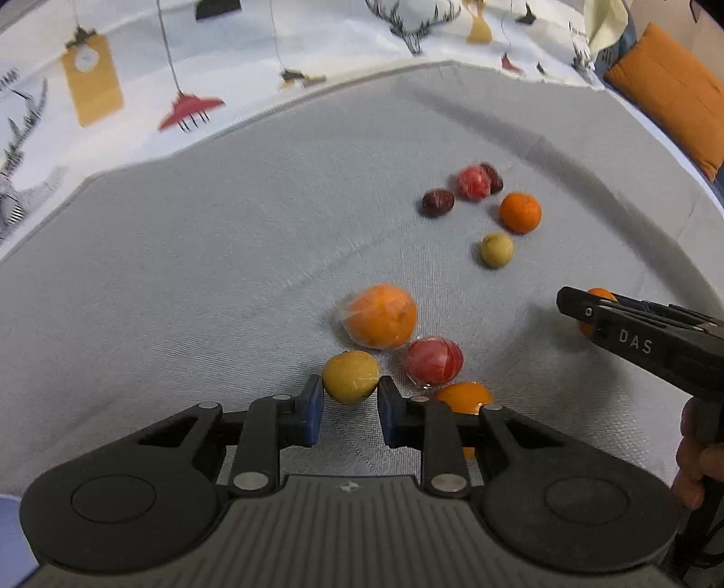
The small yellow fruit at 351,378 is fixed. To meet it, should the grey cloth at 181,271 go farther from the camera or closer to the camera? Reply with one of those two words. closer
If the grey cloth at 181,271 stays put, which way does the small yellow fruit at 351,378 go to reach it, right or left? left
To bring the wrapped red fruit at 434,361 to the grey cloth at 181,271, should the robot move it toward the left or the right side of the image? left
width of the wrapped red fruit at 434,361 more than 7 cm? no
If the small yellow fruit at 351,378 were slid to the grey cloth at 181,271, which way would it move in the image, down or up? up
